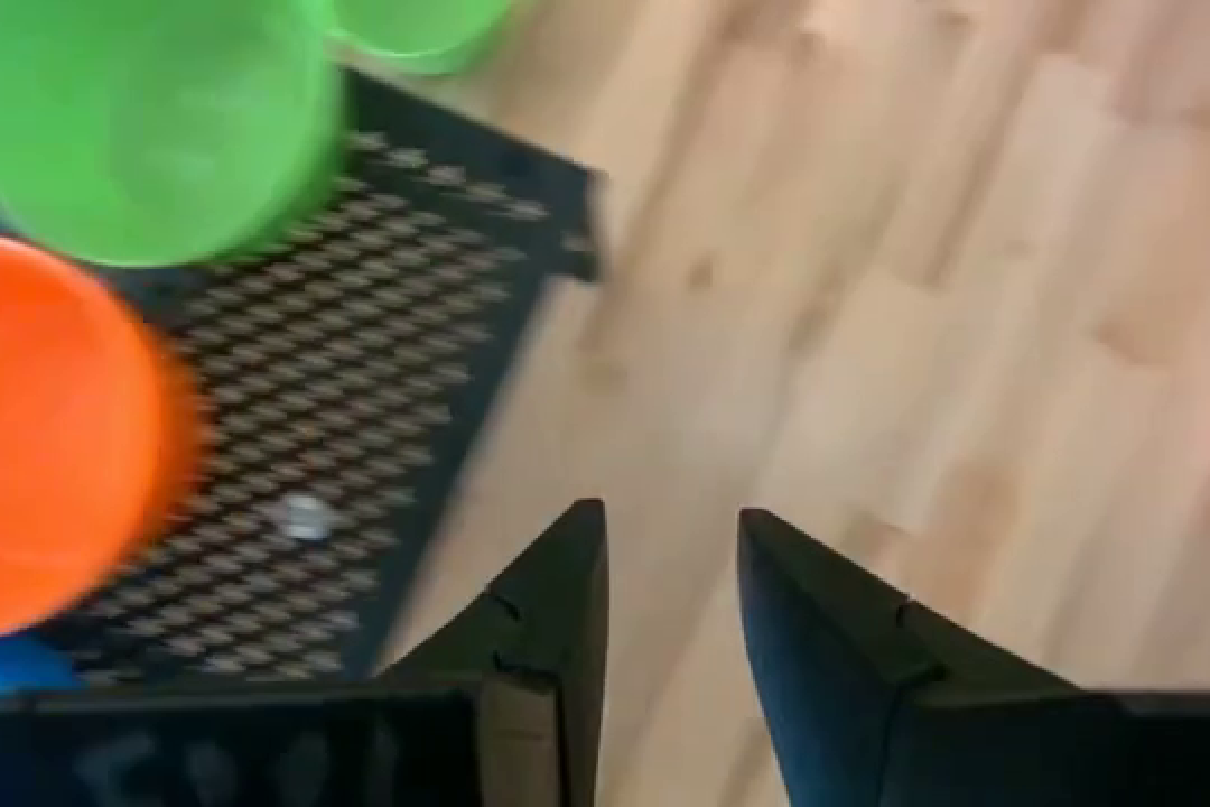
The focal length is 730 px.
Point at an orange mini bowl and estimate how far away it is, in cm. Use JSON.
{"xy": [43, 404], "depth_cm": 25.0}
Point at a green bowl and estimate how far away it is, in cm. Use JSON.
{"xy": [144, 110], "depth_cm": 25.9}
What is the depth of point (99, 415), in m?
0.250
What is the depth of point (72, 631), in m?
0.257
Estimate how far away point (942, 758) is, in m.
0.054
